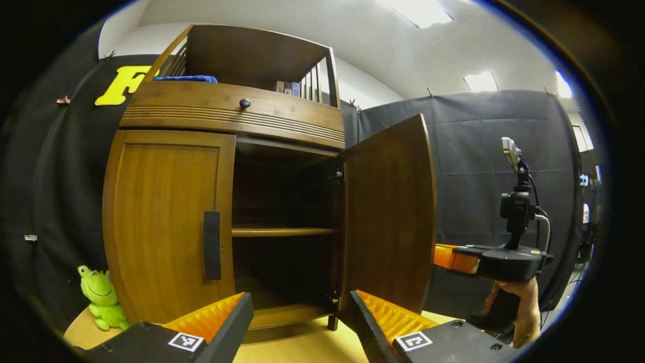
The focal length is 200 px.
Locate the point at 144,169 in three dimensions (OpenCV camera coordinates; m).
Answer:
(-0.346, -0.038, 0.283)

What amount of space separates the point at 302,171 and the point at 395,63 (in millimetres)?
2306

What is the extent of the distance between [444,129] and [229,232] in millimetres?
1215

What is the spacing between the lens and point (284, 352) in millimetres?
352

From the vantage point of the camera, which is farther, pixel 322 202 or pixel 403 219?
pixel 322 202

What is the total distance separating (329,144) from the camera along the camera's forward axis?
0.530 m

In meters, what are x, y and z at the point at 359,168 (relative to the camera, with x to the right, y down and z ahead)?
(0.089, -0.036, 0.476)

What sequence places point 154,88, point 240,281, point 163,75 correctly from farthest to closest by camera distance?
point 240,281, point 163,75, point 154,88

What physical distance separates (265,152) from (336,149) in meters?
0.194

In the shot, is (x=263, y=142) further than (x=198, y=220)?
Yes

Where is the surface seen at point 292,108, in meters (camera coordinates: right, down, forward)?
(-0.072, -0.220, 0.495)

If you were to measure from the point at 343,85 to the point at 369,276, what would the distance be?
2.009 m

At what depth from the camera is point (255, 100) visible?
0.443m

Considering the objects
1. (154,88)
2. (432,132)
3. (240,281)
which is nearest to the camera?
(154,88)

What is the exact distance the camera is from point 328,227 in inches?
21.39

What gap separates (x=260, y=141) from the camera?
1.471 feet

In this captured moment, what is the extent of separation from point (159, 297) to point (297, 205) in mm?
569

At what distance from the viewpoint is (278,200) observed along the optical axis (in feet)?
2.511

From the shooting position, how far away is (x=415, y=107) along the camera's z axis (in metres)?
1.186

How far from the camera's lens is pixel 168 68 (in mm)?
428

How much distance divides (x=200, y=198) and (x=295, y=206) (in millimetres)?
429

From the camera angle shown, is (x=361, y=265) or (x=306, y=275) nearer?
(x=361, y=265)

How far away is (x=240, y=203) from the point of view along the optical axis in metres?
0.696
